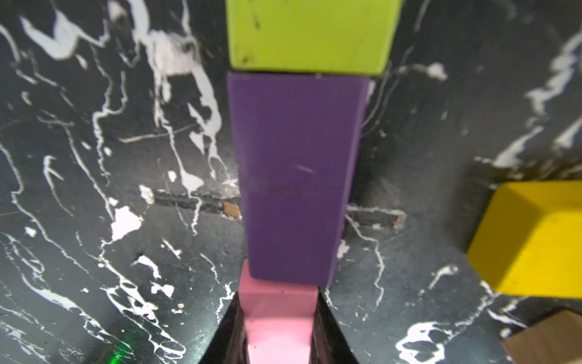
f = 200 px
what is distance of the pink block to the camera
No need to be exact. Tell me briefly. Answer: Around 8 cm.
